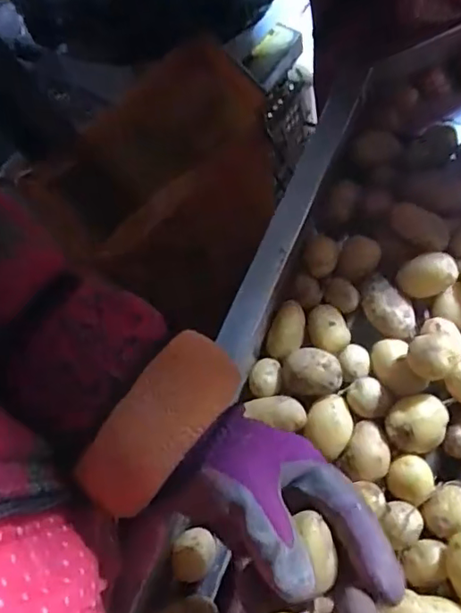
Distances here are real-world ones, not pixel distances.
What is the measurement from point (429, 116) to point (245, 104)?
0.820 ft

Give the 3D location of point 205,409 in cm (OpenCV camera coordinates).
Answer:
(-1.1, 5.2, 29.2)

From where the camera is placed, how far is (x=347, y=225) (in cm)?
46.3

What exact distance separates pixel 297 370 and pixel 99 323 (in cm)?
16.6

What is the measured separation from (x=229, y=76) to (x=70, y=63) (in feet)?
0.876

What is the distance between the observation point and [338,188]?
0.478 meters

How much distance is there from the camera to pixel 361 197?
0.458m

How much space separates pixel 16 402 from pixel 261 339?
0.201 meters

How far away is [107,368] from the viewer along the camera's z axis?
0.953 feet

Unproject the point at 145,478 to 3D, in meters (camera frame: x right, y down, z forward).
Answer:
(-0.041, 0.086, 0.289)

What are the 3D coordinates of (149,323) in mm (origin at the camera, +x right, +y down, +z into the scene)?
(-42, 8, 310)

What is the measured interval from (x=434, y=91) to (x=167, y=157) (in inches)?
24.14

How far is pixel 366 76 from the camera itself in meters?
0.470

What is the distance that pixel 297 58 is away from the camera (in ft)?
3.469

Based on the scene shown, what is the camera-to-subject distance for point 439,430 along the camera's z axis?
15.08 inches

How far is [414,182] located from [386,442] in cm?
21.9

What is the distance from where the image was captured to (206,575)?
0.405 m

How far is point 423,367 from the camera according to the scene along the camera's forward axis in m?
0.381
